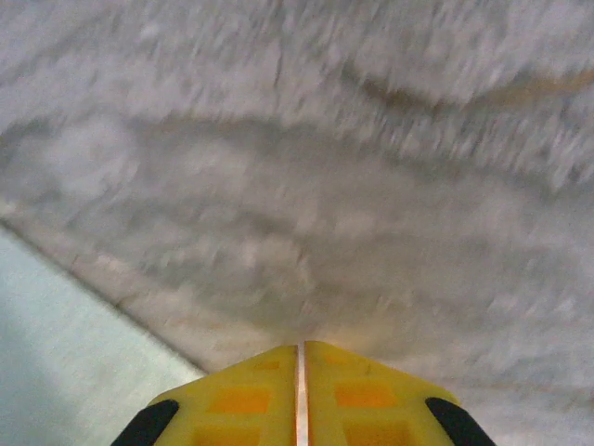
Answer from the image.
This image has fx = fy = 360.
Operator: which is deeper the spot at (140, 200) or the spot at (458, 89)
Tell me briefly.
Robot: The spot at (140, 200), it's more distant.
Operator: Of the spot at (133, 78) and the spot at (39, 293), which has the smaller depth? Tell me briefly.
Robot: The spot at (133, 78) is nearer the lens.
Operator: 7.6 inches — is the spot at (128, 229) closer than that to the camera? (Y/N)
Robot: Y.
